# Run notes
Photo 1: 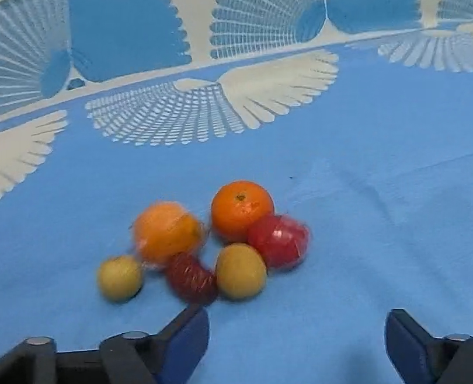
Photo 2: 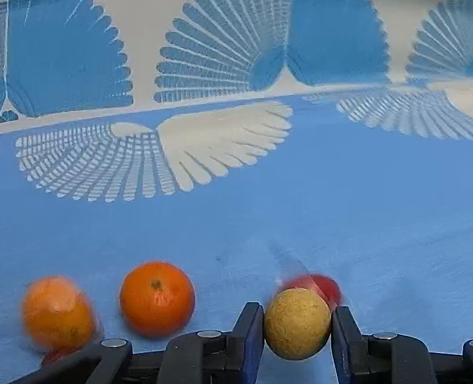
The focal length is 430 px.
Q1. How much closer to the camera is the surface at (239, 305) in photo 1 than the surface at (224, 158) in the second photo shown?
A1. 13.9cm

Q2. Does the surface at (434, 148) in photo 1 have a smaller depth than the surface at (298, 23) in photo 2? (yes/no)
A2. yes

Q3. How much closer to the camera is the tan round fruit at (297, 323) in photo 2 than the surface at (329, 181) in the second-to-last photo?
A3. 15.6cm

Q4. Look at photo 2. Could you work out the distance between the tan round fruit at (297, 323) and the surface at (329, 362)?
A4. about 6.5cm

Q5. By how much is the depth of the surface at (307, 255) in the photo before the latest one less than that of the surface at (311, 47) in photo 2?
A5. 23.7cm

